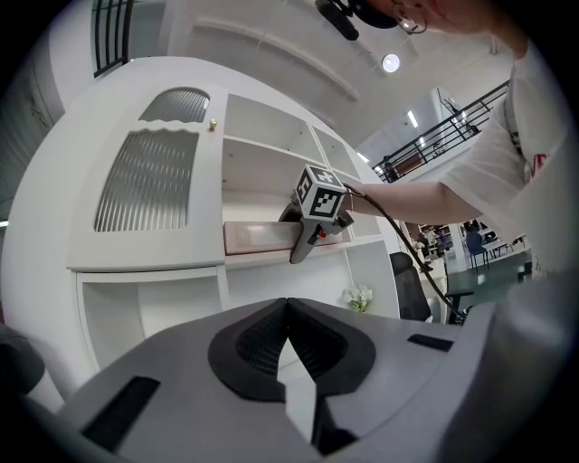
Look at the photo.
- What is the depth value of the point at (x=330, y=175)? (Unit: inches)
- 9.3 in.
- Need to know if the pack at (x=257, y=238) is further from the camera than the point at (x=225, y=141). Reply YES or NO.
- NO.
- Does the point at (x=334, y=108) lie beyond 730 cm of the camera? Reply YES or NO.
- NO.
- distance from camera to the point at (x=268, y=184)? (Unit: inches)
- 20.6 in.
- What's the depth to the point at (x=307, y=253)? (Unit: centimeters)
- 29.0 cm.
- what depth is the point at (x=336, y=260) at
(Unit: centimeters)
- 70.9 cm.
